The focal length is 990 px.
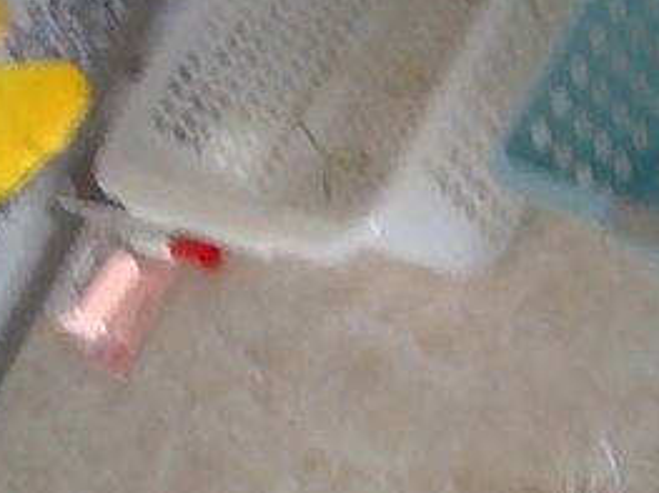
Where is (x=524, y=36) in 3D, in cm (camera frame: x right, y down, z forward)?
(8.0, -8.6, 40.0)

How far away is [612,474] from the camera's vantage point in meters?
0.365

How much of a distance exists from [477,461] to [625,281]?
0.321ft

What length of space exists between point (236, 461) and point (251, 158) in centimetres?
18.2

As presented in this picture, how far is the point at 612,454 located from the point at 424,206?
0.394 ft

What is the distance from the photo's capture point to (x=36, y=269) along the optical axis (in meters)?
0.840

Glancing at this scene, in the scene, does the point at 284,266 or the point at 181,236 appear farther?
the point at 181,236

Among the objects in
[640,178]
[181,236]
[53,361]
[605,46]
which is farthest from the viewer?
[53,361]

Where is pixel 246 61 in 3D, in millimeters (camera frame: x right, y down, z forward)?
(-48, -110, 591)

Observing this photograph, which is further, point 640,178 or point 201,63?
point 201,63

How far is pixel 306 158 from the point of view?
597 millimetres

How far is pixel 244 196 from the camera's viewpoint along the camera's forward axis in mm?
593

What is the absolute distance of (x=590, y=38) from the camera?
0.379m

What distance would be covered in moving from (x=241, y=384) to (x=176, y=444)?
0.182ft

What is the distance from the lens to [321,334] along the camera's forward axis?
1.724ft

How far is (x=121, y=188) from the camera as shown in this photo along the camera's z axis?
1.729 feet

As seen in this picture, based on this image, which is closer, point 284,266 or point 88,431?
point 284,266

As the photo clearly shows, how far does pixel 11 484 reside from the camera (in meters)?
0.679

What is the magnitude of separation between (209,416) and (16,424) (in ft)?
0.728

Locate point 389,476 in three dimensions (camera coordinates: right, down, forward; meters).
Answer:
(0.027, 0.104, 0.443)

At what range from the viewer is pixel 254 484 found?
19.87 inches

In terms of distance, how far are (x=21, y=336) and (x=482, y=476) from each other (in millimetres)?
502

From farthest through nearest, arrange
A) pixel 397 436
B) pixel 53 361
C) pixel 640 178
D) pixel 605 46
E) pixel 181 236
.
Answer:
pixel 53 361 > pixel 181 236 > pixel 397 436 > pixel 640 178 > pixel 605 46
